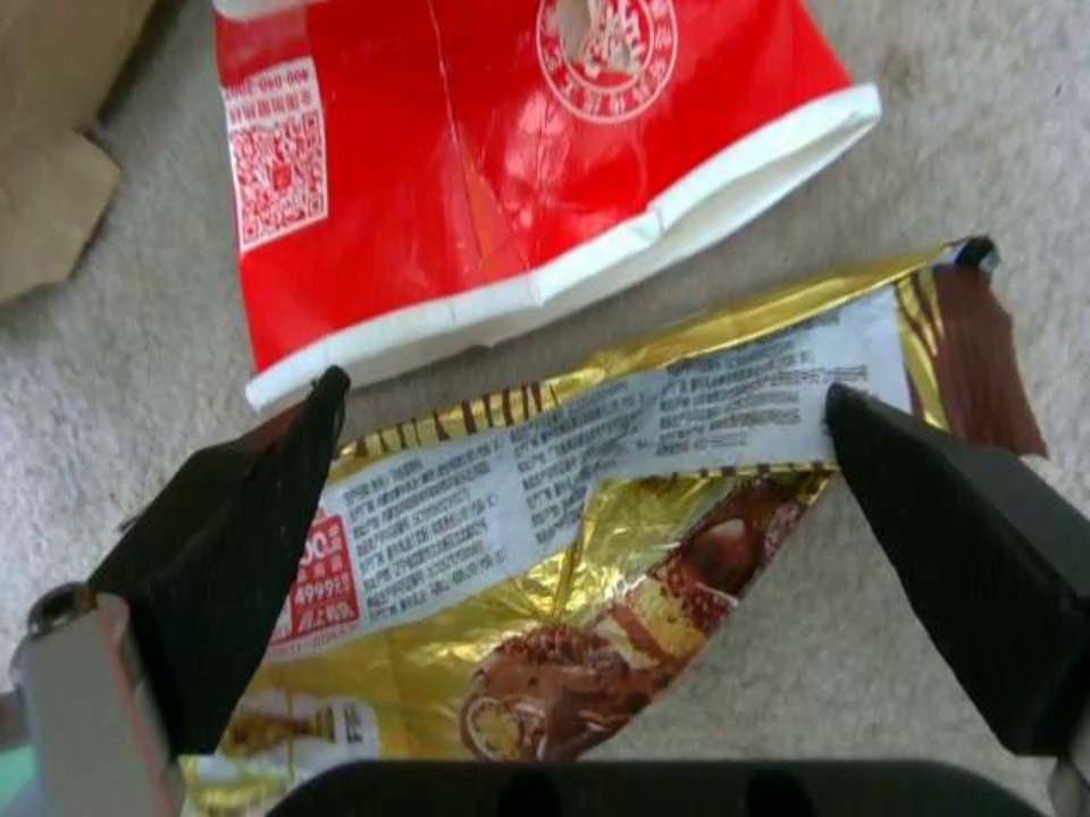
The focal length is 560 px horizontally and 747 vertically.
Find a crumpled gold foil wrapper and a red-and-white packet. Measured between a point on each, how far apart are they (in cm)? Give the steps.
Crumpled gold foil wrapper: at (545, 533), depth ≈ 14.2 cm
Red-and-white packet: at (511, 171), depth ≈ 15.2 cm
Offset in the image plane ≈ 7.3 cm
Depth offset = 15.2 − 14.2 = 1.0 cm
Straight-line distance = √(offset in the image plane² + depth offset²) = √(7.3² + 1.0²) = 7.4 cm
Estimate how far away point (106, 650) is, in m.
0.062
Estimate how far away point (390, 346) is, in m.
0.146
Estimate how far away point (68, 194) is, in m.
0.172
